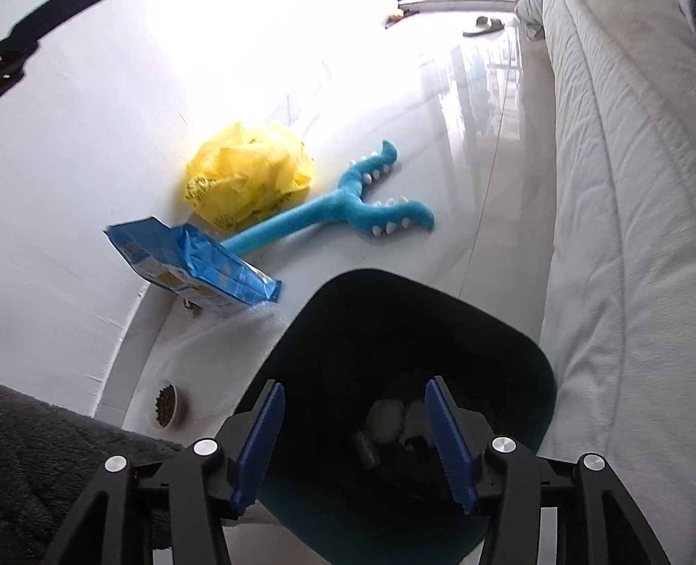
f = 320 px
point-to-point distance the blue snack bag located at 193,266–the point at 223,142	42.5 cm
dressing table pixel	Dressing table not found
